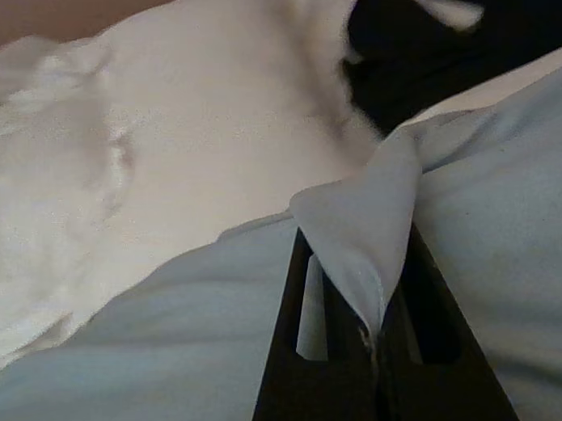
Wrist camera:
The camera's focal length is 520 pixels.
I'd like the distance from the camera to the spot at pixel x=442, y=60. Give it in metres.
The camera is 0.828 m from the spot at pixel x=442, y=60.
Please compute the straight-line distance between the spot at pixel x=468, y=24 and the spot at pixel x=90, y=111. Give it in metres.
Best guess: 0.642 m.
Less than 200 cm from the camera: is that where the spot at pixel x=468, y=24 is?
yes
